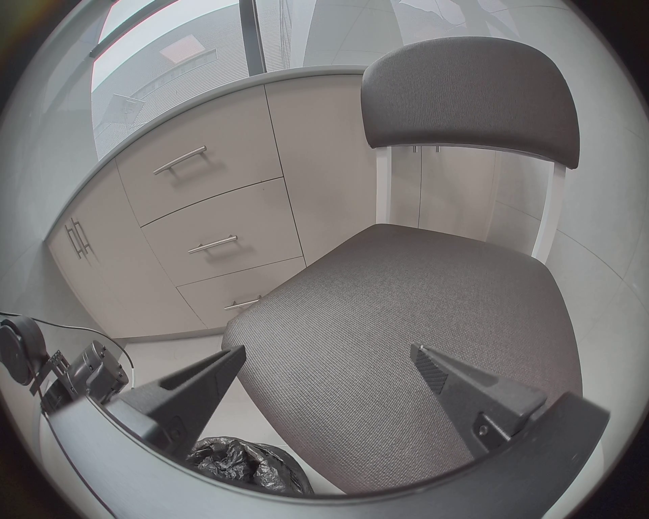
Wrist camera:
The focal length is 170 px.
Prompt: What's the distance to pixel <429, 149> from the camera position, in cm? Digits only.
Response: 39.3

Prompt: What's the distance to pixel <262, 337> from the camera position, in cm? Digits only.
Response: 15.5

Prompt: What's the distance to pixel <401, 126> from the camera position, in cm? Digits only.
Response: 24.9

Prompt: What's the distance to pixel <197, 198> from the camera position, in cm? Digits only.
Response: 36.2

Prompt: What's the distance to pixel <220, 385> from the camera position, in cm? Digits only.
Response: 6.1

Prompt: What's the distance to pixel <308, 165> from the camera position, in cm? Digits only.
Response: 38.2

